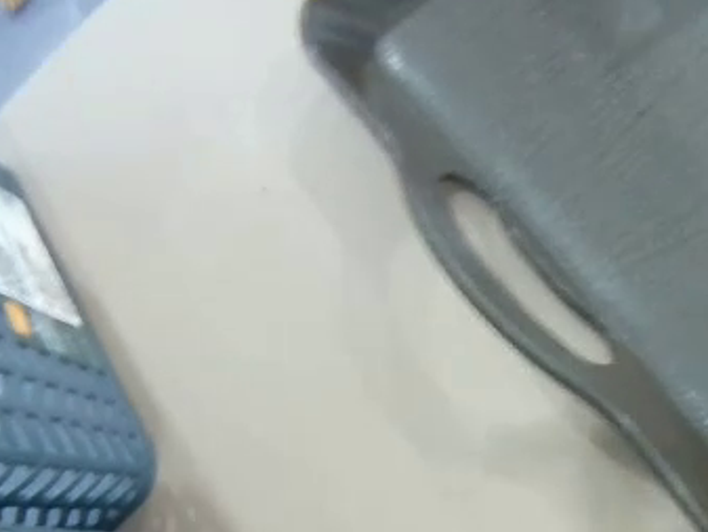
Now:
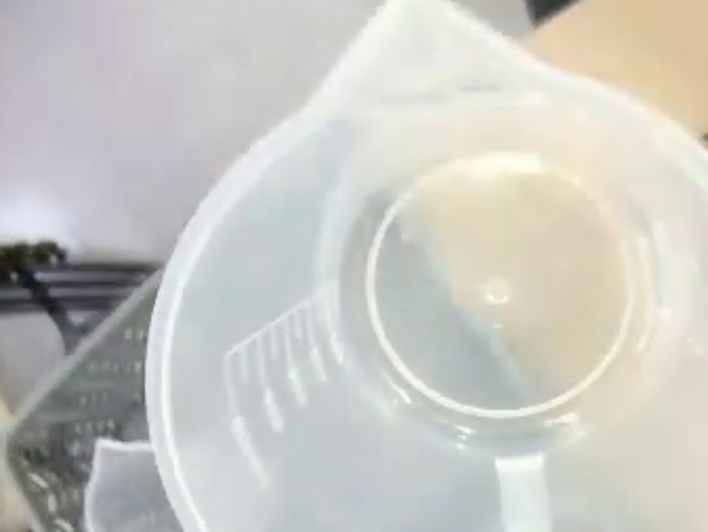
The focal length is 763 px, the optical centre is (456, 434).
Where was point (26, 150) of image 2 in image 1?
out of view
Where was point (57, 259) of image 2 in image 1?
out of view
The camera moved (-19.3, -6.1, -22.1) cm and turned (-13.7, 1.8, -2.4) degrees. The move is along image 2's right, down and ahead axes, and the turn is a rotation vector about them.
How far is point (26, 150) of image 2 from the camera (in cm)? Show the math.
Match in image 1: out of view, so can't triangulate
Depth ≈ 154.8 cm
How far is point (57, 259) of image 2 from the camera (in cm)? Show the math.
Match in image 1: out of view, so can't triangulate
Depth ≈ 153.1 cm
